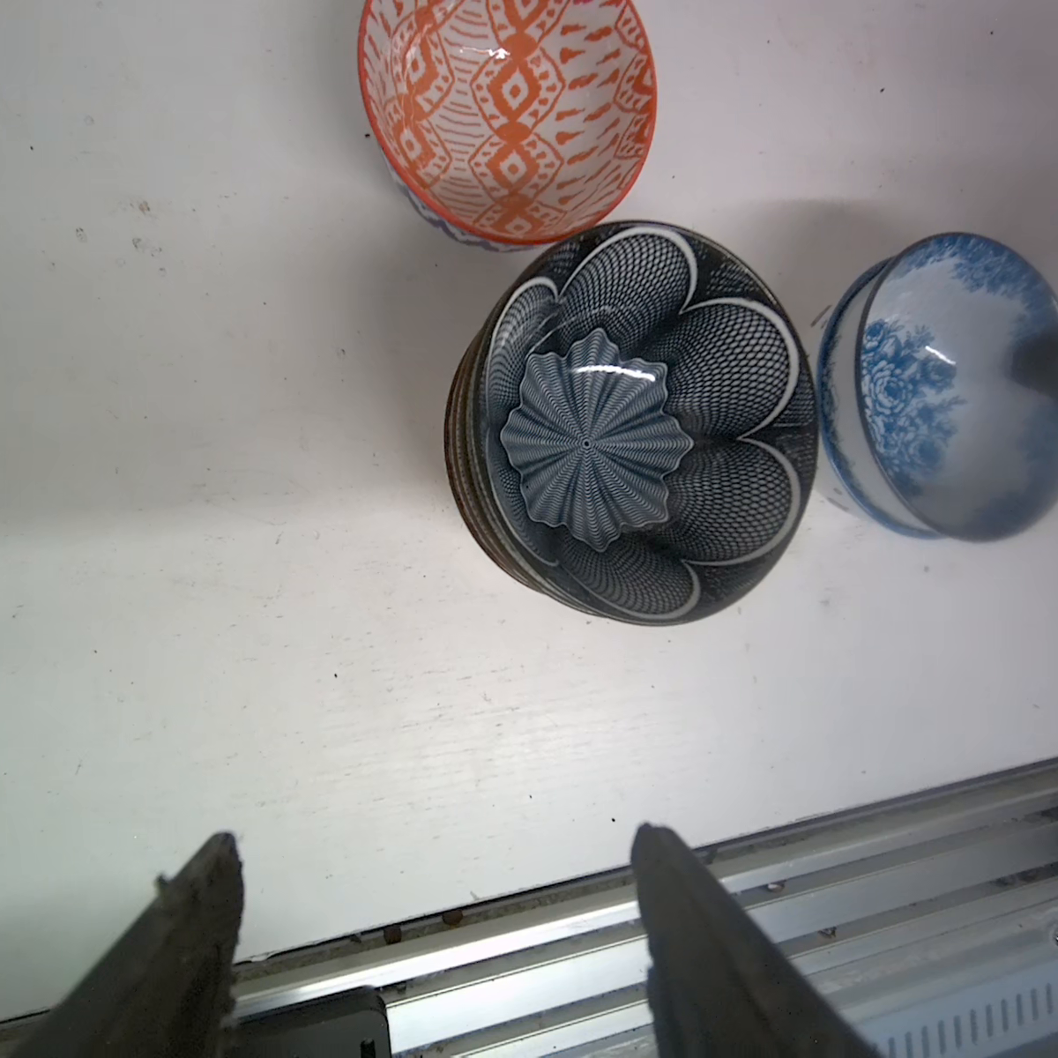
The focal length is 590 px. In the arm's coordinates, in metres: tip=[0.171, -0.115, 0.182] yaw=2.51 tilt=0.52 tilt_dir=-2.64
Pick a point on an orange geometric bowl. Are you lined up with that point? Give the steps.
Orange geometric bowl: at (507, 90)
Where the gripper would land: (354, 641)
Error right in the image ≈ 0.067 m
Error up in the image ≈ 0.231 m
Image right, in the arm's axes = (cos(yaw), sin(yaw)) = (cos(2.51), sin(2.51)) = (-0.807, 0.590)
Image up, in the arm's axes = (-sin(yaw), cos(yaw)) = (-0.590, -0.807)
Move = error right × image right + error up × image up = 0.067 × (-0.807, 0.590) + 0.231 × (-0.590, -0.807) = (-0.190, -0.147) m
New position = tip + move = (0.171, -0.115) + (-0.190, -0.147) = (-0.019, -0.262) m
Length of the move = √((-0.190)² + (-0.147)²) = 0.240 m
Lined up (within 0.02 m)? 0.240 ≥ 0.02, so no
